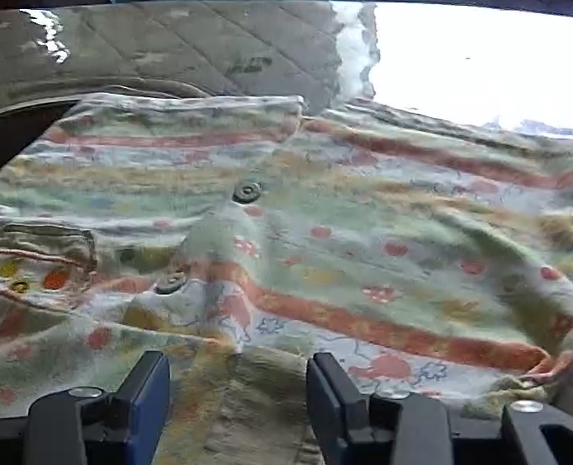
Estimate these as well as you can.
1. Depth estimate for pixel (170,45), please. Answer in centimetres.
about 49.4 cm
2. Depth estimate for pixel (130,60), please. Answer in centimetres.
about 47.3 cm
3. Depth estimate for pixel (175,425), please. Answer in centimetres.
about 18.1 cm
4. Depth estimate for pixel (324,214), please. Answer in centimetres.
about 28.5 cm
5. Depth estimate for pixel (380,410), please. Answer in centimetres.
about 10.1 cm
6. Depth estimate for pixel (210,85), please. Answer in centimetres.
about 41.9 cm
